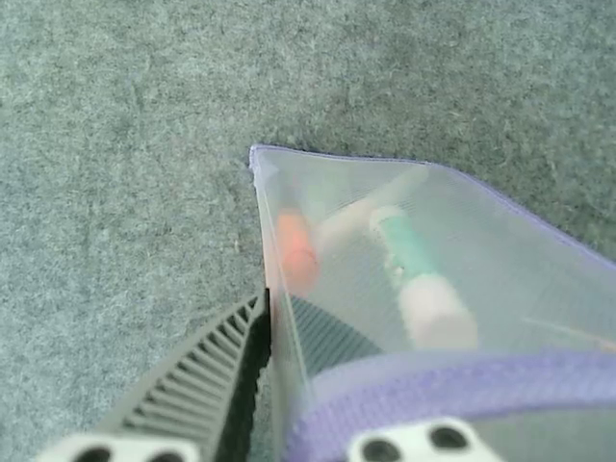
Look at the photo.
> Could you figure out which of pixel <329, 231> and pixel <209, 305> is farther away? Tell me briefly.
Between pixel <329, 231> and pixel <209, 305>, the object deeper in the scene is pixel <209, 305>.
> distance camera pixel <451, 222>
Tell me briefly.
The range from the camera to pixel <451, 222> is 23.3 centimeters.
> Pixel <171, 200> — depth? Tell me briefly.
In camera coordinates, pixel <171, 200> has a depth of 25.9 centimeters.
> the camera and pixel <249, 54> less than 60 centimeters apart?
yes
> How far away from the viewer does pixel <18, 350> sit? Tell me briefly.
In camera coordinates, pixel <18, 350> has a depth of 25.7 centimeters.
